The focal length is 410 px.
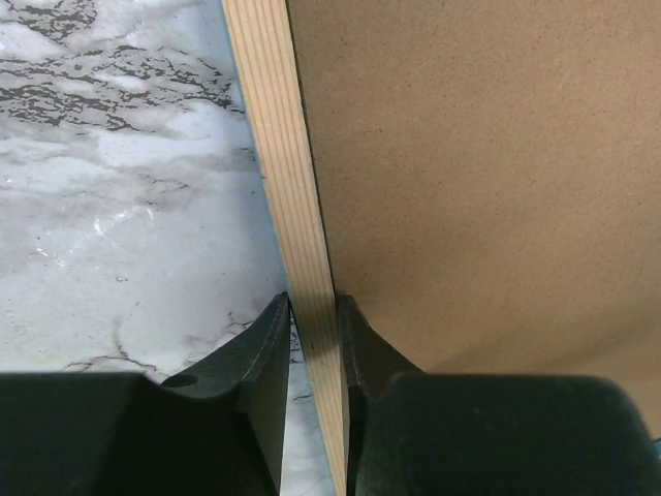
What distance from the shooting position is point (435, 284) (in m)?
0.157

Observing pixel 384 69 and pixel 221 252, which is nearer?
pixel 384 69

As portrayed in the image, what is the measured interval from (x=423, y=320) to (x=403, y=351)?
1.7cm

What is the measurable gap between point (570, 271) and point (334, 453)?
0.130 m

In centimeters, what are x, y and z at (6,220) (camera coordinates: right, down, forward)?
(-9.7, -1.0, 11.9)

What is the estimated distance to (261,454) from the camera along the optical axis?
8.1 cm

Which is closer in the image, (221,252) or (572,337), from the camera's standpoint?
(221,252)

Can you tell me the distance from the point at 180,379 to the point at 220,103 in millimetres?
82

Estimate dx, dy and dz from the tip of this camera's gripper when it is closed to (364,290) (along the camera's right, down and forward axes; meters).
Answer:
(0.018, -0.005, 0.002)

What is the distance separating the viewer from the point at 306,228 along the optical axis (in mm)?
127

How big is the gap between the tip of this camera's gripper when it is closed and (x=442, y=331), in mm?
58

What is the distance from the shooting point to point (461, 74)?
12.3cm

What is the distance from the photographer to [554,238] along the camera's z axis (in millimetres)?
160

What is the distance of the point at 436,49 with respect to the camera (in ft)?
0.387

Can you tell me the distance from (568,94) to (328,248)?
0.312 feet

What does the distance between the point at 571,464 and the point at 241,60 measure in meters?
0.108

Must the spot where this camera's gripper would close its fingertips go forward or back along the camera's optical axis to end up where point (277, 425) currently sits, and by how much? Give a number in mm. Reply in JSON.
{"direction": "back", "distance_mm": 46}

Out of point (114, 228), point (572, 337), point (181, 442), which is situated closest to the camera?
point (181, 442)

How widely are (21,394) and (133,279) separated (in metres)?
0.111

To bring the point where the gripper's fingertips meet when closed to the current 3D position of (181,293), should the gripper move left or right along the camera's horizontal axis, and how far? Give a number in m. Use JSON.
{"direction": "left", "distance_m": 0.047}

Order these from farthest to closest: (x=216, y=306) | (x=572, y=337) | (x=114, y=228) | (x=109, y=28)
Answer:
(x=572, y=337) > (x=216, y=306) > (x=114, y=228) > (x=109, y=28)

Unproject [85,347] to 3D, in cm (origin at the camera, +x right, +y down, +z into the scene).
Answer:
(-8.9, 3.4, 14.4)

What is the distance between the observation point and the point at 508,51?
12.3 cm

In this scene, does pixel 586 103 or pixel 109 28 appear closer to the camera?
pixel 109 28

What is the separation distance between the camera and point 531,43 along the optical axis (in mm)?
123

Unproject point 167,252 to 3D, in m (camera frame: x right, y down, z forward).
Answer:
(-0.056, 0.000, 0.135)

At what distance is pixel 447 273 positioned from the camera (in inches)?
6.14
